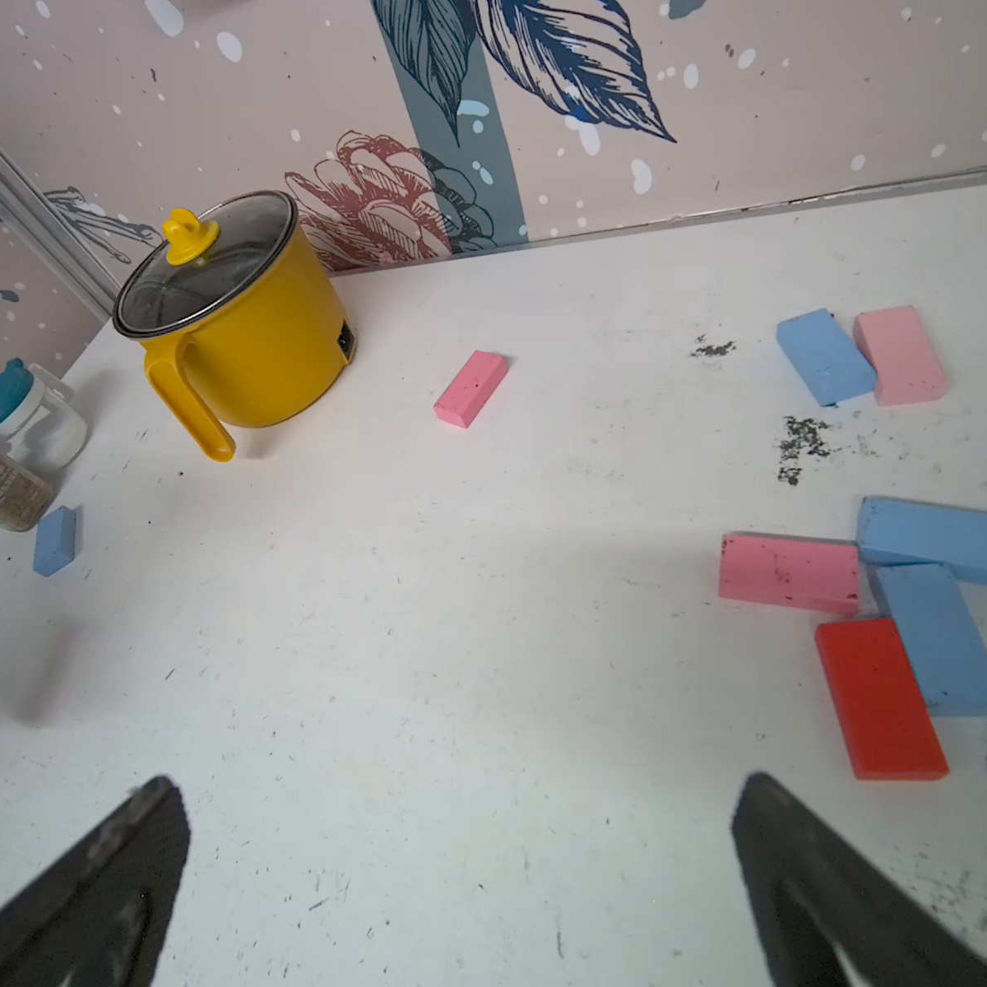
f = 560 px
**Question:** If we only count the gripper's forward direction, how far is the pink block at x=888, y=334 from the fingertips?
**Answer:** 271 mm

**Question:** how far do I still have to push forward to be even with the red block at x=888, y=731
**Answer:** 103 mm

**Question:** How far to the left or right of where the gripper is pointing is the blue block at x=905, y=532?
**Answer:** Right: 214 mm

